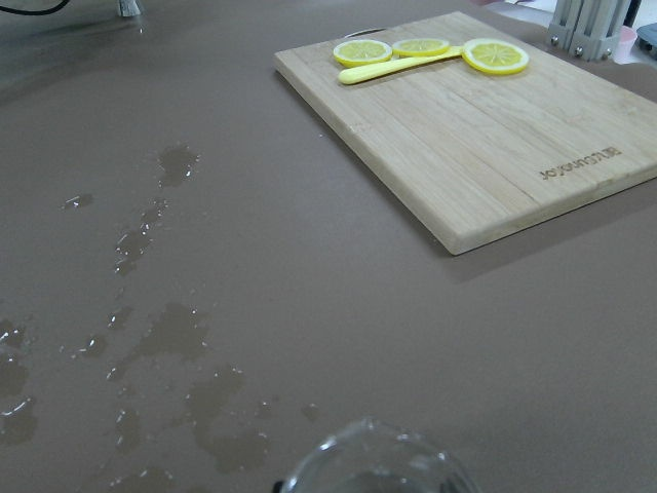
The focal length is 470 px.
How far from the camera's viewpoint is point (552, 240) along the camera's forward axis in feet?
0.99

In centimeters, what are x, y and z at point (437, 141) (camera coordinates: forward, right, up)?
(36.2, 8.2, 7.9)

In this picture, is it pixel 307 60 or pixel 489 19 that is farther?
pixel 489 19

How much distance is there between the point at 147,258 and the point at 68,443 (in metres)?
0.12

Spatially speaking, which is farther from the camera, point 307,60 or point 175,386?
point 307,60

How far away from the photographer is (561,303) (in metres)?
0.27

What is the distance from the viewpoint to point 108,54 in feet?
1.88

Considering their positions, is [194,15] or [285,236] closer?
[285,236]

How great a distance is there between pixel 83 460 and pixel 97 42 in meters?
0.56

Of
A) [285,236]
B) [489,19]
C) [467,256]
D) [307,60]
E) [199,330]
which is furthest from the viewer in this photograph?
[489,19]

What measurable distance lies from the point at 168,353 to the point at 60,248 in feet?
0.43

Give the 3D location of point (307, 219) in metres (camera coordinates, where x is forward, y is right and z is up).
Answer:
(0.329, -0.016, 0.018)

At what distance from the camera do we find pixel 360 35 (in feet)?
1.74

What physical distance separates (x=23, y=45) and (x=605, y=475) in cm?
74.9

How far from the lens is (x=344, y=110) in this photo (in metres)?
0.41

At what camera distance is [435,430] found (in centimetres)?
21.6

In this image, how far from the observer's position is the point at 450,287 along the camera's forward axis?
10.95 inches

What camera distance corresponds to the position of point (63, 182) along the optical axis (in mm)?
378

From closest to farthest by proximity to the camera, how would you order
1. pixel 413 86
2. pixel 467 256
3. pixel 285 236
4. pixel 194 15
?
1. pixel 467 256
2. pixel 285 236
3. pixel 413 86
4. pixel 194 15

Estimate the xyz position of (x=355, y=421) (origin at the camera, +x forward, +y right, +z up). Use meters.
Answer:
(0.221, 0.012, -0.082)

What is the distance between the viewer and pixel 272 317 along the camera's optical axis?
0.27m

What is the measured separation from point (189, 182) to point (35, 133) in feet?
0.61

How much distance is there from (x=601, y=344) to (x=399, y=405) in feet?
0.36
